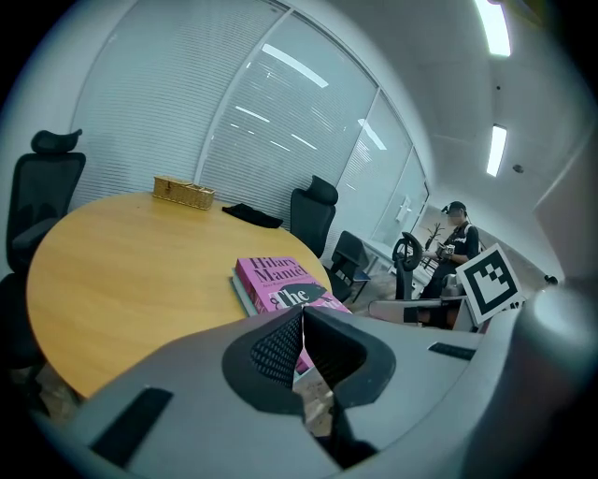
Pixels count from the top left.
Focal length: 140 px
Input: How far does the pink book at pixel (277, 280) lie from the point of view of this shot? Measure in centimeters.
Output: 27 centimeters
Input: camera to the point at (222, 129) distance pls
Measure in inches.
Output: 26 inches
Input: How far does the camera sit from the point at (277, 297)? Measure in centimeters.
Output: 23 centimeters
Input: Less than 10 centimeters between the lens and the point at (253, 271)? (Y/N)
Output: N
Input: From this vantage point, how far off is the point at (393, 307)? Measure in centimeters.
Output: 14 centimeters
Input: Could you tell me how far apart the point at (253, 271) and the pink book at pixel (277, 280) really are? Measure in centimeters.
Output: 5 centimeters
